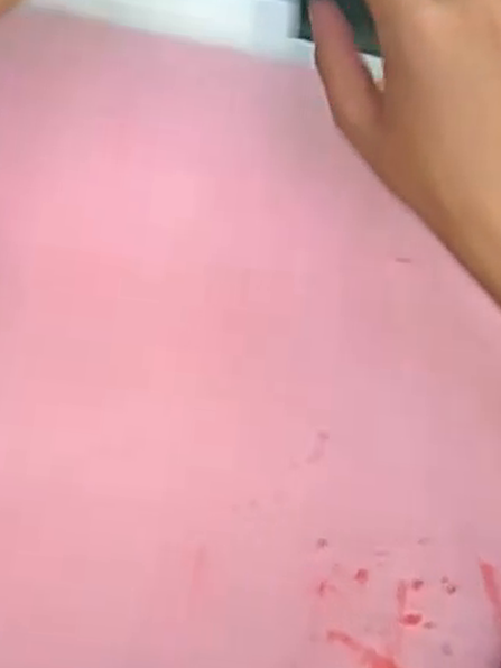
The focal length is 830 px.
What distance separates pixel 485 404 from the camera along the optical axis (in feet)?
1.488

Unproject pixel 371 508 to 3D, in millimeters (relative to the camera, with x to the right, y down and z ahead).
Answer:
(58, 83, 442)

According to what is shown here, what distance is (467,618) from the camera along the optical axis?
1.501ft

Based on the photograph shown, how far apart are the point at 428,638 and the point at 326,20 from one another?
305mm

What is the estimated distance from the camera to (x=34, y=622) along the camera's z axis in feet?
1.429

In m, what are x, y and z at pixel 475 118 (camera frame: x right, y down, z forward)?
(0.081, -0.079, 0.301)

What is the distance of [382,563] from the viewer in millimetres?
445

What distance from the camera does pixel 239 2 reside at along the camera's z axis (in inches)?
15.85

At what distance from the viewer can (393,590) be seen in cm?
44.8

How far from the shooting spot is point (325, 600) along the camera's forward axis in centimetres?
43.9

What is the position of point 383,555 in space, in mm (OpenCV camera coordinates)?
(64, 105, 445)

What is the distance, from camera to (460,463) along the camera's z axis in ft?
1.482

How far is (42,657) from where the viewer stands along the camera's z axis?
434mm
